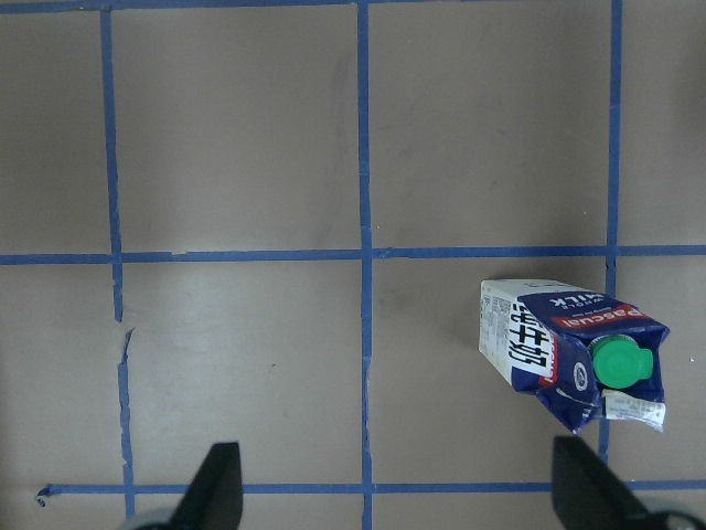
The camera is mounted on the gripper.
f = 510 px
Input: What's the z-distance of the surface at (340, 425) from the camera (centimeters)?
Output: roughly 51 cm
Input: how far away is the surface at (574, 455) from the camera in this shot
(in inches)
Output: roughly 5 in
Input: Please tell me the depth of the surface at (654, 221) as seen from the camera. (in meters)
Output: roughly 0.49 m
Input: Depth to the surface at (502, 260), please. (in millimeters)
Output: roughly 493 mm
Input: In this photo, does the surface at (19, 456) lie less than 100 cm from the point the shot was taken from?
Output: yes
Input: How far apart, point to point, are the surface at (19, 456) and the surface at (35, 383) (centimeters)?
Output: roughly 8 cm
